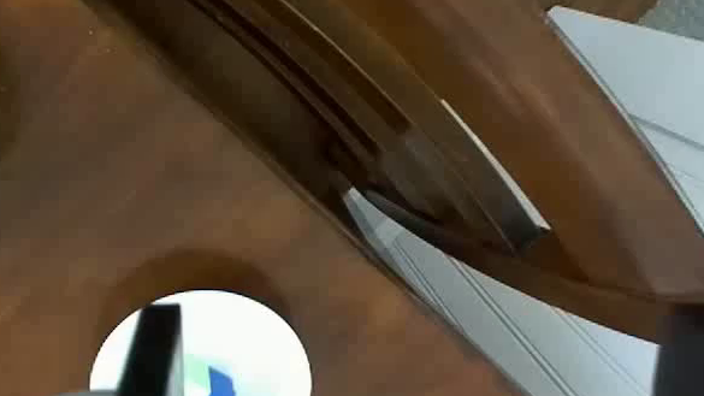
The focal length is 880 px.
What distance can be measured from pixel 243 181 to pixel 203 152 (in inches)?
1.22

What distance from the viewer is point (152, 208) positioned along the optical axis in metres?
0.53

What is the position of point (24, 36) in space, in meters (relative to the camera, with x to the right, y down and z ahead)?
(-0.184, -0.091, 0.484)

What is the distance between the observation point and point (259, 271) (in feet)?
1.85

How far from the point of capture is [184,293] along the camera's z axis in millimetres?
540

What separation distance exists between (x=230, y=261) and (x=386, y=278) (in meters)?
0.10

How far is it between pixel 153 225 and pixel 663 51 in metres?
0.46

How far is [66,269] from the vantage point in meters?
0.53

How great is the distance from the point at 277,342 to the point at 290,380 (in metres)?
0.03

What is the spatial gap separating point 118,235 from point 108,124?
71 millimetres

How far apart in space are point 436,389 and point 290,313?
12.5 cm

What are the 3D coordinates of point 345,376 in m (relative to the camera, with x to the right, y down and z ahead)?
(-0.005, 0.123, 0.607)

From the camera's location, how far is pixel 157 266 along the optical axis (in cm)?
54.8

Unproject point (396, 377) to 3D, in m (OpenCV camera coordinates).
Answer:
(0.030, 0.125, 0.617)

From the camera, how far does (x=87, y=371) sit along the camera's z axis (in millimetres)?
562

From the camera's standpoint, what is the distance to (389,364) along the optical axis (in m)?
0.61

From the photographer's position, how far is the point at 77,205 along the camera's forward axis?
20.57 inches

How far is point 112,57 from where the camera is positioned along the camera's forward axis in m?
0.50
